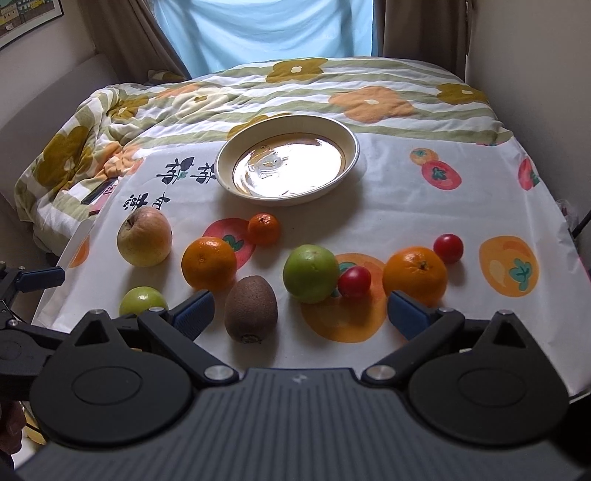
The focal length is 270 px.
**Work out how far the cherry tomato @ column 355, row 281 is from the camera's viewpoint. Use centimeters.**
Roughly 24 centimeters

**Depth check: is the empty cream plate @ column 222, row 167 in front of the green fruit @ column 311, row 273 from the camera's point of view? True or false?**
False

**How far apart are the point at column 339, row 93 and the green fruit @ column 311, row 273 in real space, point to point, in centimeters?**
Roughly 88 centimeters

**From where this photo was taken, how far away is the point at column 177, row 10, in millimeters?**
Roughly 1176 millimeters

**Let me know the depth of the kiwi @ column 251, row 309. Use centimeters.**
Roughly 23 centimeters

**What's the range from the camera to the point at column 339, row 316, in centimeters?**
Roughly 25 centimeters

